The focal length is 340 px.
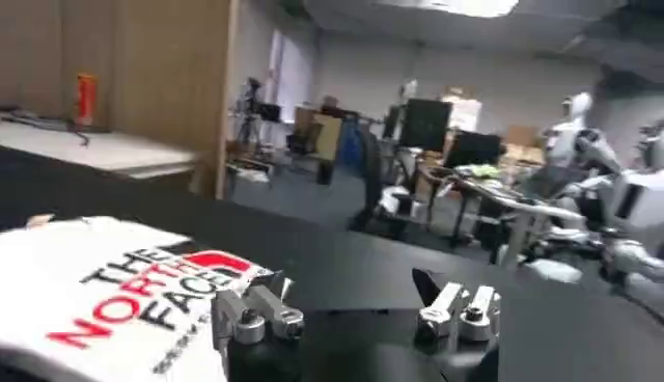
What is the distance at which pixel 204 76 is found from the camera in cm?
151.8

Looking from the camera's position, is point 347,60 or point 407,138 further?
point 347,60

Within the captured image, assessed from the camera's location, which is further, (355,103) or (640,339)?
(355,103)

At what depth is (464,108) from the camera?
21.895 ft

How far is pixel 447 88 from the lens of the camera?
7.218 m

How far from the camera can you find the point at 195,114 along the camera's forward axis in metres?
1.555

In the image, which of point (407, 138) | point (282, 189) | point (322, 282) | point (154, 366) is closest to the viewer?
point (154, 366)

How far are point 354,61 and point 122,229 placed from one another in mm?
7792

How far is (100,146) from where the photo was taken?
110.1 cm

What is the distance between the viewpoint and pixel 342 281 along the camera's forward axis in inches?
18.20

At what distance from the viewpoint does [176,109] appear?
1553 mm

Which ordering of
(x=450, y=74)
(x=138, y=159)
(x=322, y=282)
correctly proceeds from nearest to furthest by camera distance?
(x=322, y=282), (x=138, y=159), (x=450, y=74)

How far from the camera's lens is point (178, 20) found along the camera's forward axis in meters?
1.468

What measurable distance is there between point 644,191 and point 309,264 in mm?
1761

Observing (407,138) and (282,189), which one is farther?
(282,189)

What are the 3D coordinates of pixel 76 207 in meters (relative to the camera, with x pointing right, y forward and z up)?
(-0.421, 0.545, -0.019)

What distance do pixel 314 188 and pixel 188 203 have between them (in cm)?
449.0

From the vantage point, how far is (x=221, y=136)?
1.185 m

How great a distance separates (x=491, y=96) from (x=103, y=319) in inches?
311.30

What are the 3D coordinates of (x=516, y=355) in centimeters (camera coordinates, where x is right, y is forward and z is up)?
(19.6, 36.0, -17.2)

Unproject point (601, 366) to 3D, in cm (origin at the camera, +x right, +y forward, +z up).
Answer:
(29.5, 36.9, -18.9)

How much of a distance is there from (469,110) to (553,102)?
1806mm

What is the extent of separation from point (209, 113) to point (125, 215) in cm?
110.6
